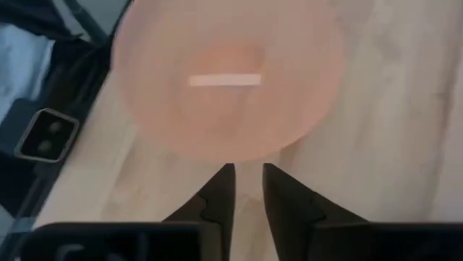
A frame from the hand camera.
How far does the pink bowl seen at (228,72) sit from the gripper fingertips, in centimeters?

15 cm

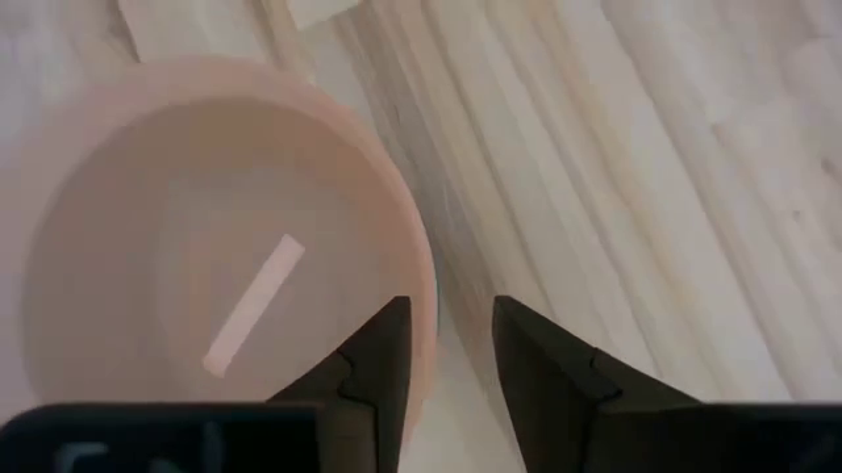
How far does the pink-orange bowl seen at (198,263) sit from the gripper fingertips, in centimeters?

17 cm

